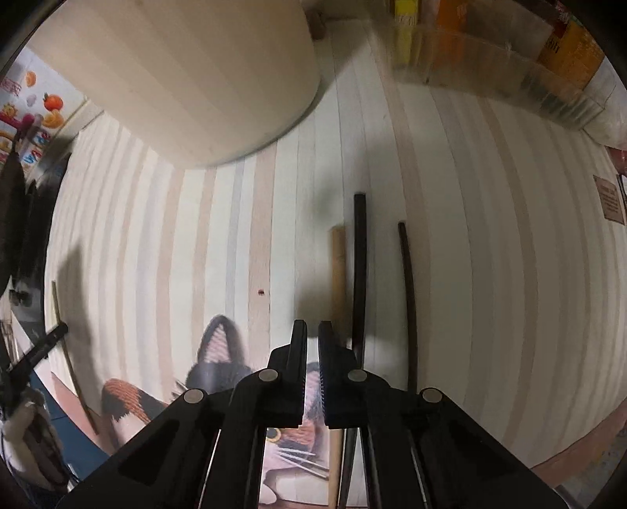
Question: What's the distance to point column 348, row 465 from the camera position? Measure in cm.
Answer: Roughly 13.4 cm.

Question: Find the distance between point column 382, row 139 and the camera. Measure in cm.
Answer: Roughly 16.1 cm.

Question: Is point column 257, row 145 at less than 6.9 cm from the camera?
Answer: No.

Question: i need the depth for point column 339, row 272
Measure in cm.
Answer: Roughly 15.5 cm.

